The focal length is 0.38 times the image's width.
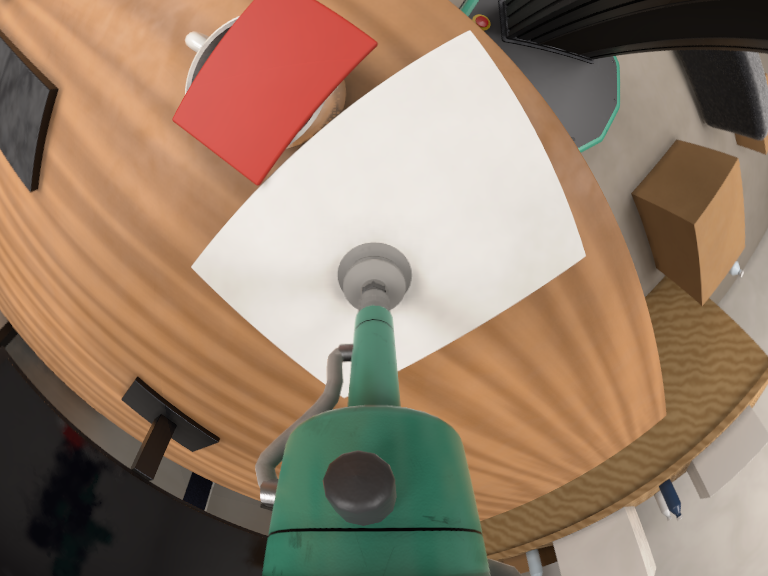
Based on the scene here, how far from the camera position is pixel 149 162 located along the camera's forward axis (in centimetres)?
21.0

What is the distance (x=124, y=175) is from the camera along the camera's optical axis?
21.2 centimetres

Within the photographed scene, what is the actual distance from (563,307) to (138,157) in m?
0.51

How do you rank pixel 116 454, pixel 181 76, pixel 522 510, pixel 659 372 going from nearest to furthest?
pixel 181 76 → pixel 659 372 → pixel 116 454 → pixel 522 510

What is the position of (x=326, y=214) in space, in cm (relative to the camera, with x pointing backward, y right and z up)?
(-15.5, -3.1, 4.0)

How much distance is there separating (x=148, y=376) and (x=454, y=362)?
0.49 metres

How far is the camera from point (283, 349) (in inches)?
8.09

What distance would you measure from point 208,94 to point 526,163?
17.7 cm

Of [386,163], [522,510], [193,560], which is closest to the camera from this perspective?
[386,163]

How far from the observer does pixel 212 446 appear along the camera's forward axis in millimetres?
483

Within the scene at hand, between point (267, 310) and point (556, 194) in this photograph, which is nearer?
point (556, 194)

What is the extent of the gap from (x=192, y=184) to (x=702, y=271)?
1582mm

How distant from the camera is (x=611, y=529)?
68.1 centimetres

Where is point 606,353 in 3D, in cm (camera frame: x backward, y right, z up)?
(-35.9, 34.9, -10.3)

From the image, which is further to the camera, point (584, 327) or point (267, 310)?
point (584, 327)

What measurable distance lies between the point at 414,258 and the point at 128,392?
0.59 m

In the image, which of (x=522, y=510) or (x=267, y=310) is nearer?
(x=267, y=310)

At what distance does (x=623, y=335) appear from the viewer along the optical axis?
342 mm

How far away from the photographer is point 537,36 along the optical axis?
1.461ft

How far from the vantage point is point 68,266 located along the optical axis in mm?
261

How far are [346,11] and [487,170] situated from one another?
0.589 ft

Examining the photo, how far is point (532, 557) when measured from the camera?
0.89m

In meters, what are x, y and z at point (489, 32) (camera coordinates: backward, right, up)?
(-0.492, 0.259, 0.627)
